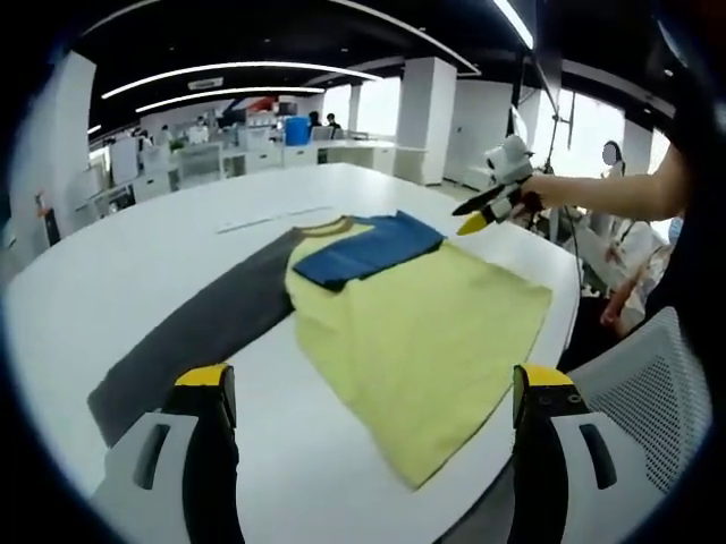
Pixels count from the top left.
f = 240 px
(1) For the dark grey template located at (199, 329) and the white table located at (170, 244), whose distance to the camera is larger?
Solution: the white table
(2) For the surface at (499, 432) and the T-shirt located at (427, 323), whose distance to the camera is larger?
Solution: the T-shirt located at (427, 323)
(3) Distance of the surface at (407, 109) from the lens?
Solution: approximately 398.2 cm
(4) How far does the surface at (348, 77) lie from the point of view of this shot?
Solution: approximately 503.8 cm
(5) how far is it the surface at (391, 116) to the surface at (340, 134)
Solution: approximately 172.2 cm
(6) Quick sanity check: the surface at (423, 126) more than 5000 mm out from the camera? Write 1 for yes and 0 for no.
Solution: 0
